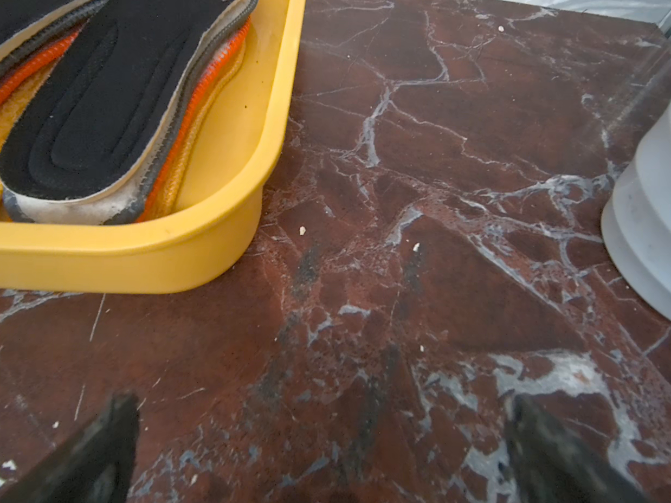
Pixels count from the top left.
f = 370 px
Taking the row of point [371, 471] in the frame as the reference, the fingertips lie above it.
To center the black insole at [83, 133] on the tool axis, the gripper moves 0.112 m left and 0.038 m up.
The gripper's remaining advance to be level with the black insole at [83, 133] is 0.104 m.
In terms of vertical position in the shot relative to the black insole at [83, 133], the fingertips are further down.
